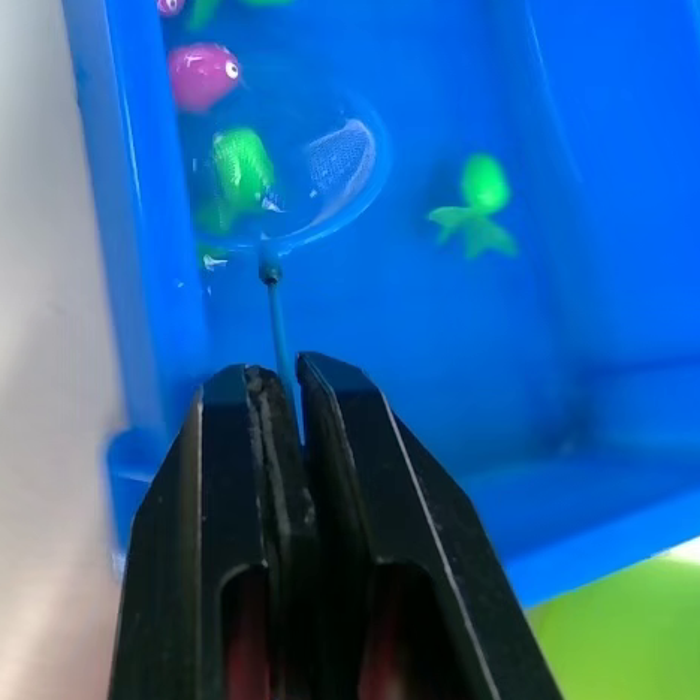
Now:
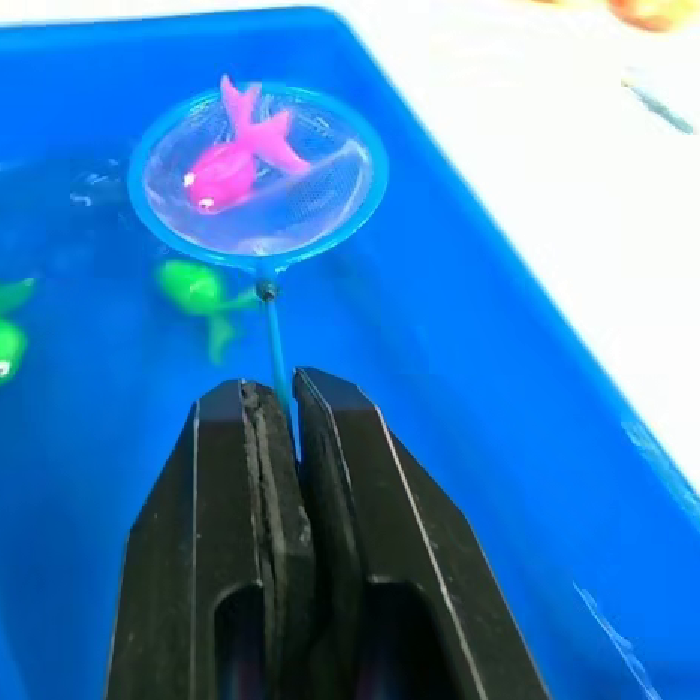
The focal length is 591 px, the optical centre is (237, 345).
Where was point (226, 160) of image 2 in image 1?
out of view
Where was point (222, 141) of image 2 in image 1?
out of view
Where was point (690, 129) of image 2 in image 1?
out of view
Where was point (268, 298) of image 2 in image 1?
moved
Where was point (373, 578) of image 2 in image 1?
on the gripper
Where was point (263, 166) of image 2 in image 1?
out of view
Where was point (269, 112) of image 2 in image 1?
out of view
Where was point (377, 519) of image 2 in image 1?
on the gripper
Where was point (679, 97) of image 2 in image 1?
out of view
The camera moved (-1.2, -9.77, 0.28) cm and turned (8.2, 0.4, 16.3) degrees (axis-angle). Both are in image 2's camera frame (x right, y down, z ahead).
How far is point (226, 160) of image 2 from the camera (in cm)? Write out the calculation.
Match in image 1: out of view, so can't triangulate
Estimated depth ≈ 17.1 cm
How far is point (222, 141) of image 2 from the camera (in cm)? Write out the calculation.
Match in image 1: out of view, so can't triangulate
Estimated depth ≈ 17.5 cm
